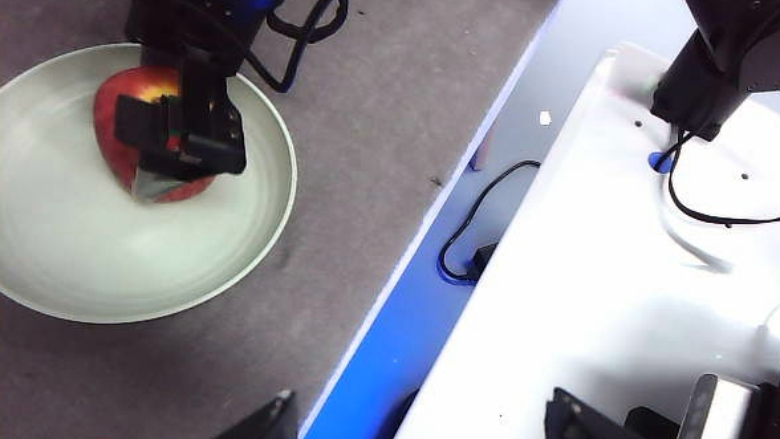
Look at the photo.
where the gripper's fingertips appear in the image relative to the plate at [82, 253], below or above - below
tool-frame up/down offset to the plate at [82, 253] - down by 3.4 cm
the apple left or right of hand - left
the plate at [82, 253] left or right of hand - left
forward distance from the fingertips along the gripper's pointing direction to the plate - 22.8 cm
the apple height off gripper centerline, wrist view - up by 6.1 cm
